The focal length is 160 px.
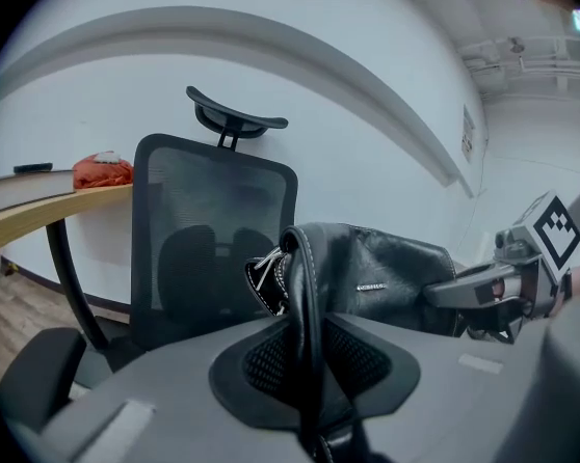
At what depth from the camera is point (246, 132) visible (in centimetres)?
55.8

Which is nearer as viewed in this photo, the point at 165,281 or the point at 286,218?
the point at 165,281

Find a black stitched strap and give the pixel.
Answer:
(305, 290)

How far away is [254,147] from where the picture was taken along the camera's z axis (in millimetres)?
607

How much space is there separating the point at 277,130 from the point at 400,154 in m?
0.80

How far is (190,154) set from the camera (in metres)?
0.41

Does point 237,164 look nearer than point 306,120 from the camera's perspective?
Yes

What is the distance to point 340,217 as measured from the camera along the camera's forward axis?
32.13 inches

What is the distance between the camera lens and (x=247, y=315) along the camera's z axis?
392 mm

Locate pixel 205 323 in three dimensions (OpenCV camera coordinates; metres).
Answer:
(-0.212, 0.220, 0.329)

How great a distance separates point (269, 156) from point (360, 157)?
1.571 ft

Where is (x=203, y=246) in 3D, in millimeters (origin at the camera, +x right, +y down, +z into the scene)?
(-210, 34, 359)

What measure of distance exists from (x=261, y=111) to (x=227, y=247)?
22.25 inches

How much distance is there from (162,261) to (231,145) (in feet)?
1.41

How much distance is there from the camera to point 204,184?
40.8cm

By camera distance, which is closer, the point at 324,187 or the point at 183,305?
the point at 183,305

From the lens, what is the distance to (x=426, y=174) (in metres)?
0.94

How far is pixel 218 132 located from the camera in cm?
51.0
